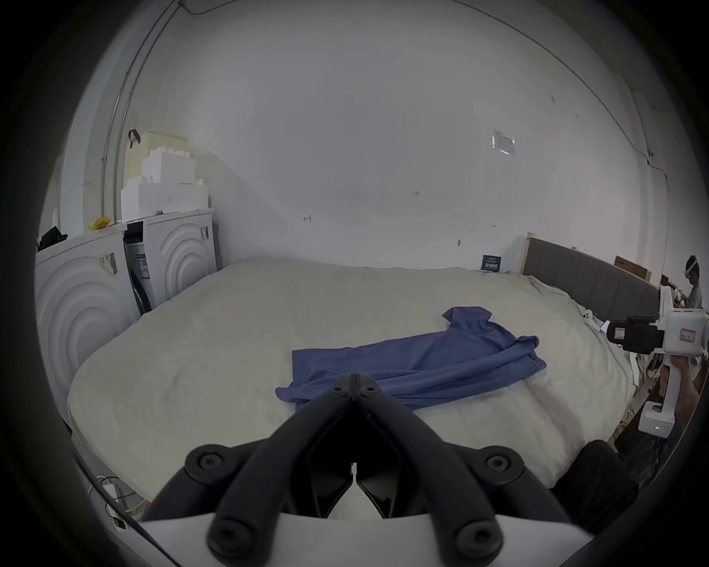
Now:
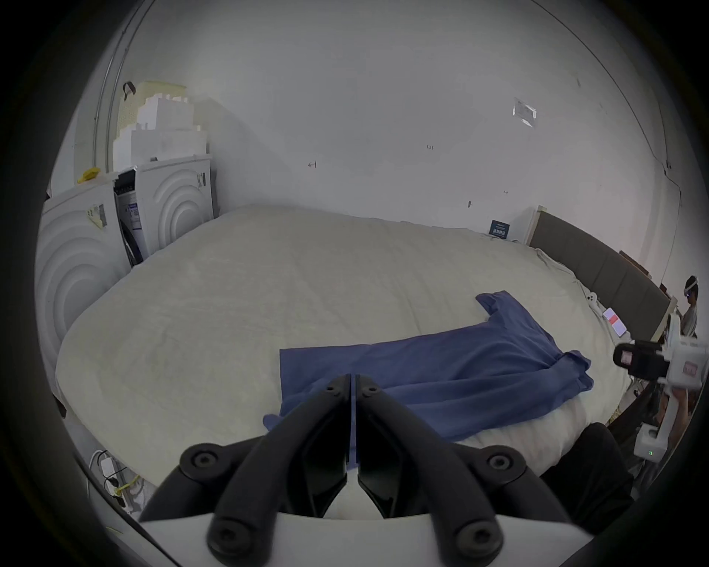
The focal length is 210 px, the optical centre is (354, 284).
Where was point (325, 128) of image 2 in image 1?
[317, 183]
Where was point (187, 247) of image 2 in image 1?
[192, 299]
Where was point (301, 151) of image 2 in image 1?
[296, 206]
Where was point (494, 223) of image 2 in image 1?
[485, 257]
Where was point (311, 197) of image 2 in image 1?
[307, 249]
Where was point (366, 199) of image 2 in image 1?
[359, 249]
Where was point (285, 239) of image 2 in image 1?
[283, 294]
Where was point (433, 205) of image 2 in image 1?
[424, 248]
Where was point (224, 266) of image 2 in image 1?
[227, 320]
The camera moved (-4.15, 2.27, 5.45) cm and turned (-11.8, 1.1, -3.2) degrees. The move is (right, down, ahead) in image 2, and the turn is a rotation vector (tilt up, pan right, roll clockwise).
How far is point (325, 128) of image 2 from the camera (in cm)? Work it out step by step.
Same point in image 1: (317, 183)
Lens distortion: too large to triangulate
Depth by eye ≈ 92.9 cm
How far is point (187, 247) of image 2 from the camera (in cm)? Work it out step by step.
Same point in image 1: (192, 299)
Lens distortion: too large to triangulate
Depth by eye ≈ 56.3 cm
